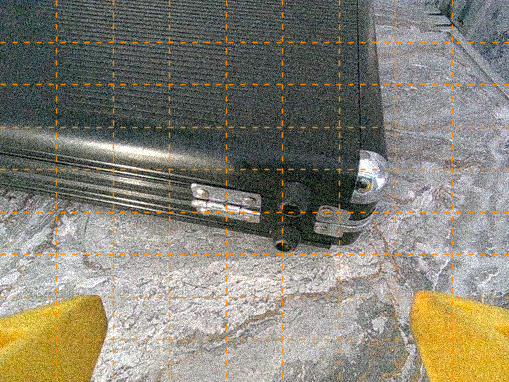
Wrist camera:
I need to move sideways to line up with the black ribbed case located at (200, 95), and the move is 1.0 in to the left.
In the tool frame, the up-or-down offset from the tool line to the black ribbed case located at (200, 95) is 2.0 in up.
